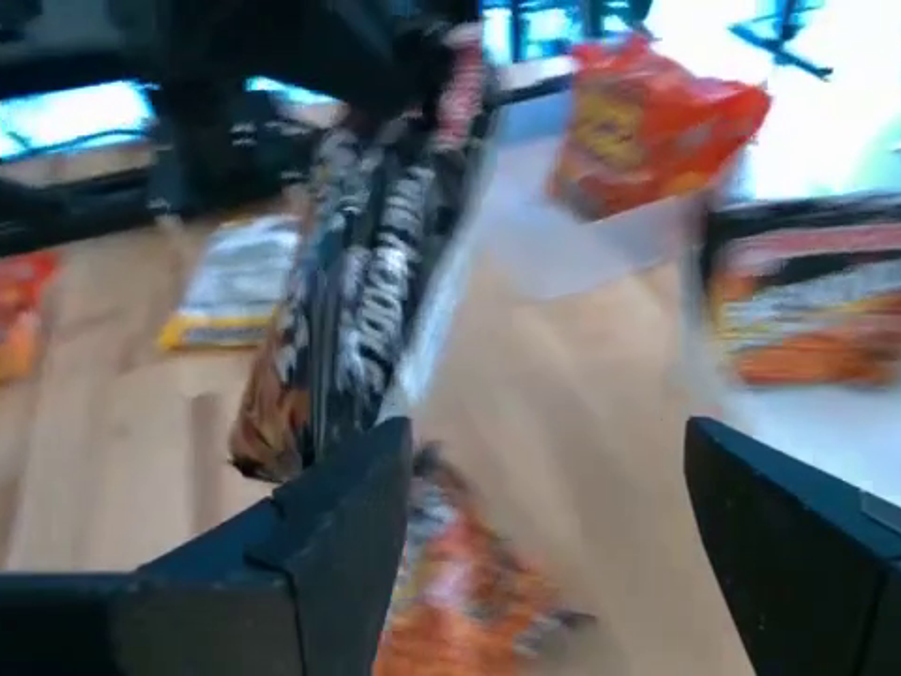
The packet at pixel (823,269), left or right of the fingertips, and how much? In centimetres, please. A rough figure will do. 16 cm to the right
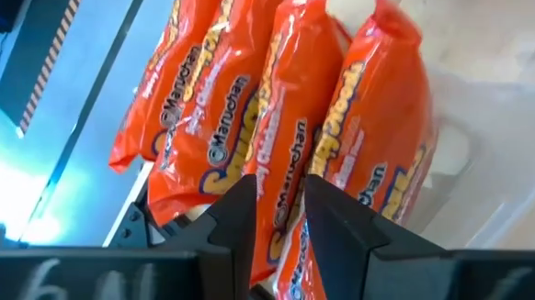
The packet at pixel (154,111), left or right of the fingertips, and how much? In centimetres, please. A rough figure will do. 6 cm to the left
